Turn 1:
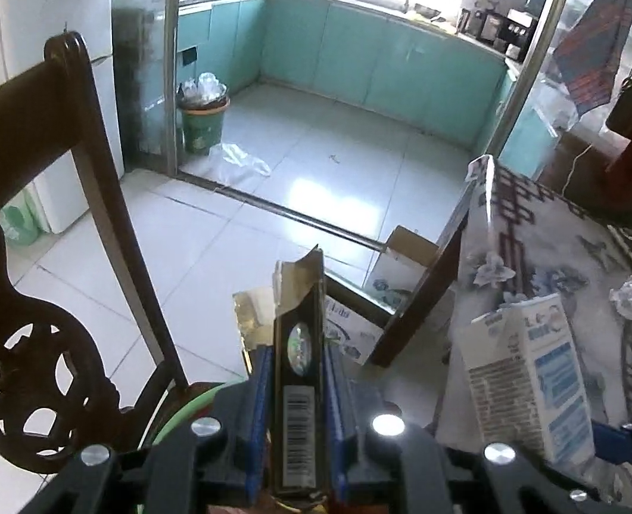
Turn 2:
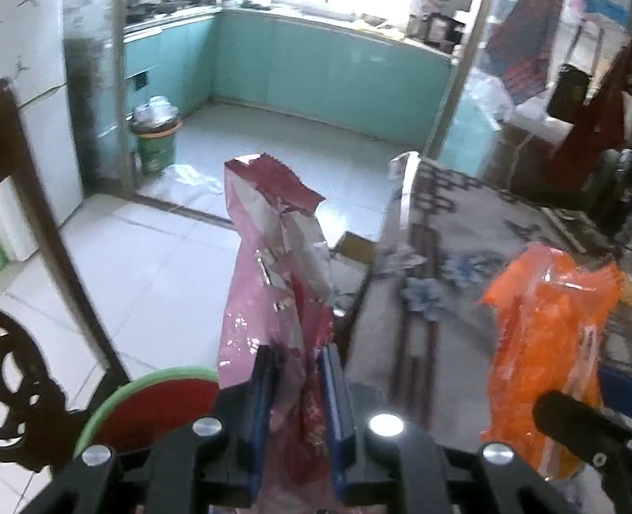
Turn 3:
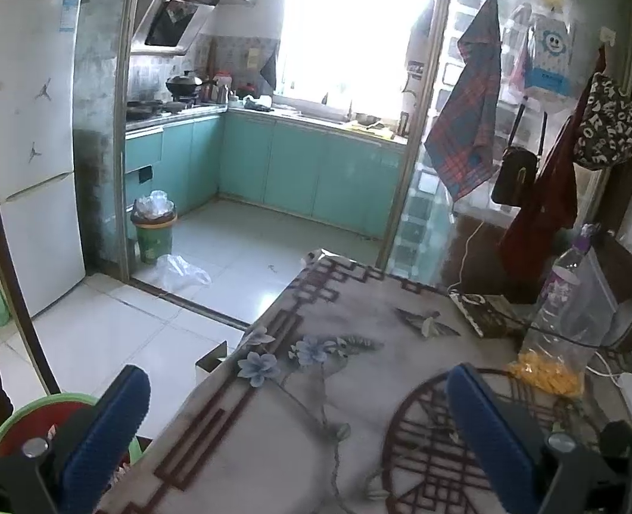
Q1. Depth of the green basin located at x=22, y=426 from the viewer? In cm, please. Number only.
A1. 38.3

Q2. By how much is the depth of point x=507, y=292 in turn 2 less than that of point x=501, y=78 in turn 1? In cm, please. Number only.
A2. 188.2

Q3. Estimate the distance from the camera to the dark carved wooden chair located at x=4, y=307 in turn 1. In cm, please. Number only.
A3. 21.1

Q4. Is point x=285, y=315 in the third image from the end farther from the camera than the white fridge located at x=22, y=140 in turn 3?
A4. no

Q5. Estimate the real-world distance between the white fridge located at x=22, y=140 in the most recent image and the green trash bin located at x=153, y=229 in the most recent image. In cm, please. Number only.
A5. 92.1

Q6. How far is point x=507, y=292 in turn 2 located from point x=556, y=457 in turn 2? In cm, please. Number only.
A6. 7.7

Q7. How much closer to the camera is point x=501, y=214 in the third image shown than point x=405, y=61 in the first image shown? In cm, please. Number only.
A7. 108.9

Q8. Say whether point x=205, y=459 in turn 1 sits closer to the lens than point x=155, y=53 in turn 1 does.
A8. yes

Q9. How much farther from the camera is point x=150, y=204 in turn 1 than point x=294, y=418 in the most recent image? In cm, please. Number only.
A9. 103.0

